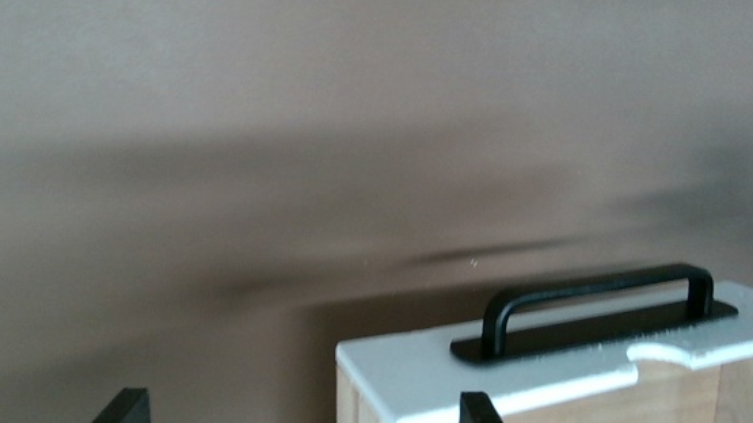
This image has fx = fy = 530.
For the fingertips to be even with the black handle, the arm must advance 11.9cm.
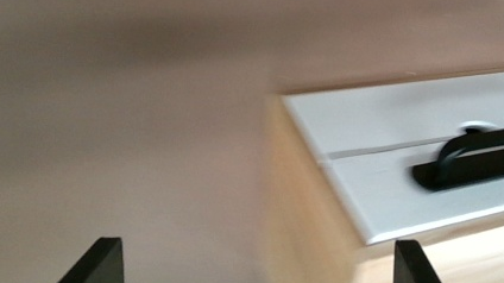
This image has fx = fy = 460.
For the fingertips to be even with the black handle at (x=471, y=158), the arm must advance 20.2cm.
